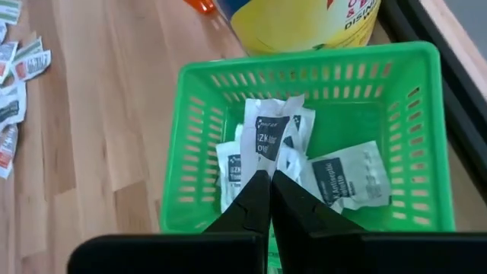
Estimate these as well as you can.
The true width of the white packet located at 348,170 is 46 mm.
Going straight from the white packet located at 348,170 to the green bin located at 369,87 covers 58 mm.
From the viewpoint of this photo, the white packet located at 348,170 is 168 mm away.
